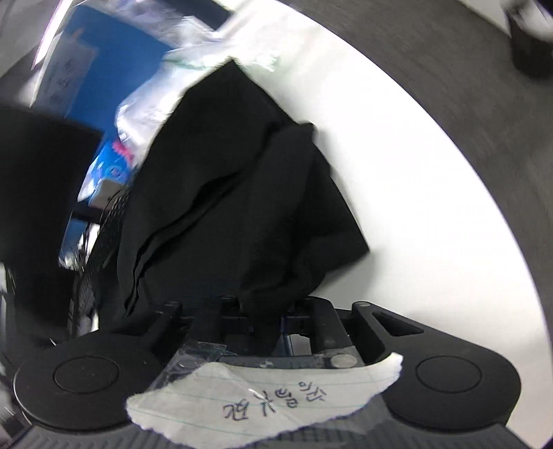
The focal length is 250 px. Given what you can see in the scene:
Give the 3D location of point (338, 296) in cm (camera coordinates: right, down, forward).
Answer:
(4.8, 4.5, 16.7)

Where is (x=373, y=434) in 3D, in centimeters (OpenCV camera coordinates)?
(1.9, 3.7, 3.2)

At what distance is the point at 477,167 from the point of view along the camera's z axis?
0.70 m

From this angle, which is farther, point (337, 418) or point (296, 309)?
point (296, 309)

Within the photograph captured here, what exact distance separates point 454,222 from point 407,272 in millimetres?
44

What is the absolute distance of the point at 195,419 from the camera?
36 mm

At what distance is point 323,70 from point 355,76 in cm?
4.0

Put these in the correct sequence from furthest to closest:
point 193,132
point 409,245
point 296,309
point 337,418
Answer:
point 193,132
point 409,245
point 296,309
point 337,418

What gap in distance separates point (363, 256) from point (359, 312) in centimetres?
7.9

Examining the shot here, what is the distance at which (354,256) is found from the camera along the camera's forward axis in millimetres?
157

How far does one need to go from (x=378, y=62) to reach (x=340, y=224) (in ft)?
4.46

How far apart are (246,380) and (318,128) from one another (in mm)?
210

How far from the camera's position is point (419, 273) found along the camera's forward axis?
0.14 m

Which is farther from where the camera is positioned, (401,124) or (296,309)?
(401,124)

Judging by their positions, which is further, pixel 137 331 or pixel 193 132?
pixel 193 132

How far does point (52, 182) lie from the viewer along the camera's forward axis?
0.36 m

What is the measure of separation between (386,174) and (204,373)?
16.8 cm

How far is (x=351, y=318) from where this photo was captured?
8.9cm

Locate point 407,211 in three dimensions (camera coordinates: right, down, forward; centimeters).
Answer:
(9.1, -1.2, 15.1)

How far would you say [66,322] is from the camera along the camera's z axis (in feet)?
2.23

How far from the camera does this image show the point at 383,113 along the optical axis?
6.86 inches

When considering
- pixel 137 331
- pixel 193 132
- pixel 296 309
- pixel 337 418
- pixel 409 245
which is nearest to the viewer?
pixel 337 418

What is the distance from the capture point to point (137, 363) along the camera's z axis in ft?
0.16
